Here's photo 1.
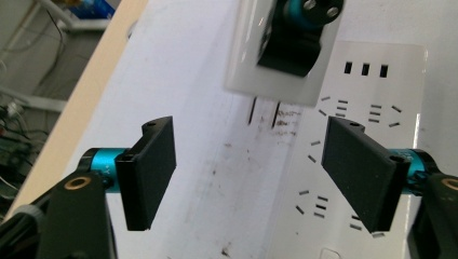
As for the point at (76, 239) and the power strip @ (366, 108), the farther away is the power strip @ (366, 108).
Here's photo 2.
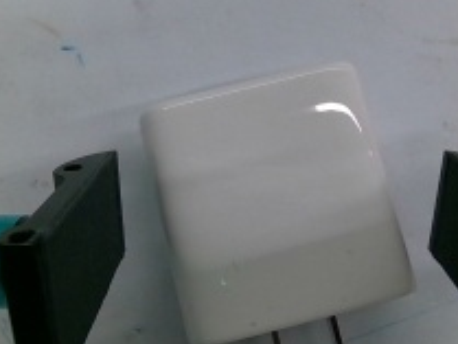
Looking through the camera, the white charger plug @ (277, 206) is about ten centimetres away.
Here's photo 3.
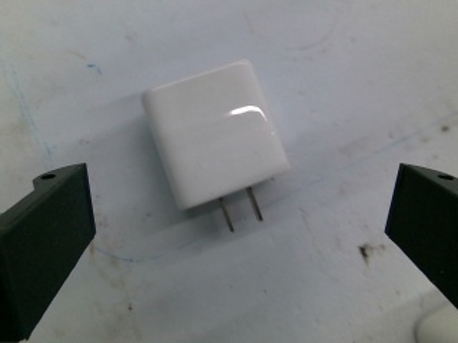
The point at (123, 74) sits fourteen centimetres from the camera.
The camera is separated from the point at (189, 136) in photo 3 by twelve centimetres.
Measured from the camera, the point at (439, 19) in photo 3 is seventeen centimetres away.
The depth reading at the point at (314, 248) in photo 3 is fifteen centimetres.
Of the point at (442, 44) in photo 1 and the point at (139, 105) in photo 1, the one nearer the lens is the point at (442, 44) in photo 1.
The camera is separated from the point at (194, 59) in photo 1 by thirty-one centimetres.
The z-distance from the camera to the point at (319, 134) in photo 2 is ten centimetres.
